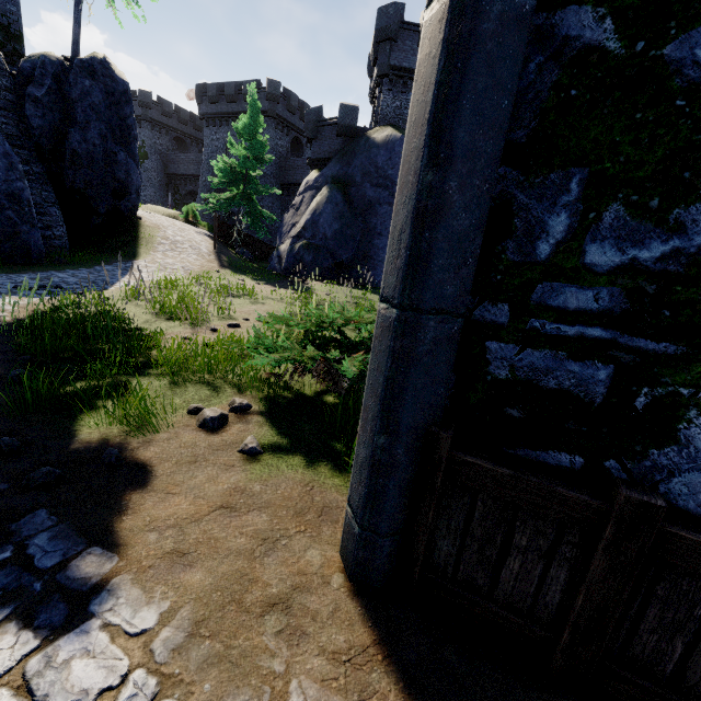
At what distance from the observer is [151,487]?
280 centimetres

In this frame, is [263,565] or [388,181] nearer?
[263,565]

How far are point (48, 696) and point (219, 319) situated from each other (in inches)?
303

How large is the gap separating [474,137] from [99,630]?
2990 mm

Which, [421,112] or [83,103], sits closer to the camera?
[421,112]

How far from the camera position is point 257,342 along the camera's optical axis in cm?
474

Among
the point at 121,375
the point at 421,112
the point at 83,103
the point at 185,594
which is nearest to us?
the point at 421,112

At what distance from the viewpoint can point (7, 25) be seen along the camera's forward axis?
53.7 feet

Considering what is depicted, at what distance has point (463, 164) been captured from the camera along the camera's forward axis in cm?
154

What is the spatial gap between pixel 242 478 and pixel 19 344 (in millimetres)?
4797

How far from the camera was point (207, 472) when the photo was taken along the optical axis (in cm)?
308

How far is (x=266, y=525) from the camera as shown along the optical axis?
2600 millimetres

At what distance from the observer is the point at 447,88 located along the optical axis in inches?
58.9

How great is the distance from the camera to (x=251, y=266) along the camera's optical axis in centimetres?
2088

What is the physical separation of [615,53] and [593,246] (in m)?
0.75

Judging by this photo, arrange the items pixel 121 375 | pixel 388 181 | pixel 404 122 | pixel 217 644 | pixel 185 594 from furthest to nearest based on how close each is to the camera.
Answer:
pixel 404 122
pixel 388 181
pixel 121 375
pixel 185 594
pixel 217 644

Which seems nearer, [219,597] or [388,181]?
[219,597]

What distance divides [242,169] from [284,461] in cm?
2581

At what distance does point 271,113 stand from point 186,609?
43982 millimetres

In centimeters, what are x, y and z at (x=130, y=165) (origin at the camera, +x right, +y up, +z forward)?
(-1125, 945, 1795)

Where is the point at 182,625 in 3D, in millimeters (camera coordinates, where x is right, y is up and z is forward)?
(-894, -1464, 1863)

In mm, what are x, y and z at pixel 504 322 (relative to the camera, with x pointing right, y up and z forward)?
(780, 142, 1777)

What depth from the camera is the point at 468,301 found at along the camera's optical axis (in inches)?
69.6
